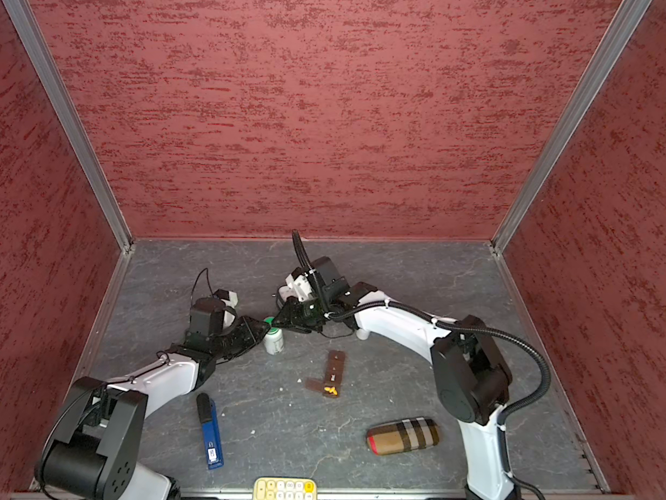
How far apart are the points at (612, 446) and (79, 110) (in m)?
1.43
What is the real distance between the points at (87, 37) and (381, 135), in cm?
68.8
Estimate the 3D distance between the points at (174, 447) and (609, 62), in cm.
124.1
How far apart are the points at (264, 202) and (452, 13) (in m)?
0.63
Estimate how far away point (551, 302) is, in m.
1.04
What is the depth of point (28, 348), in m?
0.83
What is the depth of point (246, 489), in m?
0.80
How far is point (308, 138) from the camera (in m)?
0.99
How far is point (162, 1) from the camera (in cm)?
76.4
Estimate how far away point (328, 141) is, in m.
0.99
